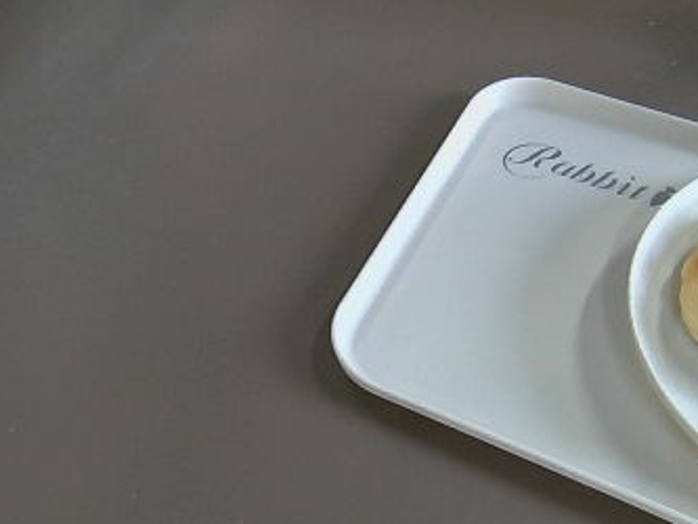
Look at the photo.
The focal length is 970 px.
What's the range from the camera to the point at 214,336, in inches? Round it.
18 inches or so.

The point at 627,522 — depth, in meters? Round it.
Roughly 0.41 meters from the viewpoint.

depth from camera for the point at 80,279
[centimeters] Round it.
About 49 centimeters from the camera.

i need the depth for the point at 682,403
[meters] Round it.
Somewhere near 0.43 meters.

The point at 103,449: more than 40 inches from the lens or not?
no

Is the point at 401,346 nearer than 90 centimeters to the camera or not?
yes

